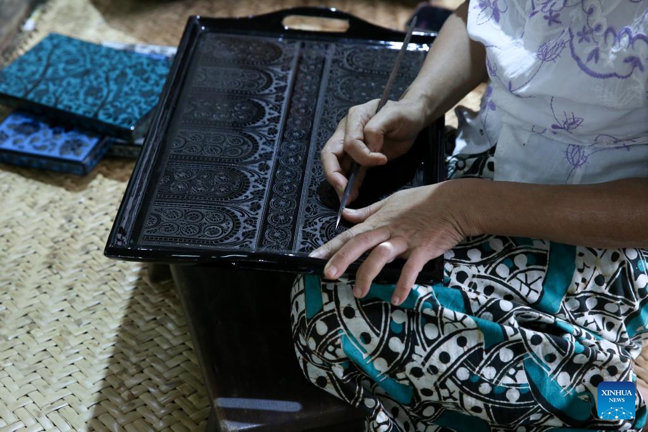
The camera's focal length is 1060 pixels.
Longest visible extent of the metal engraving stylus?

about 0.8 ft

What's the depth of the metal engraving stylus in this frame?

about 4.0 ft

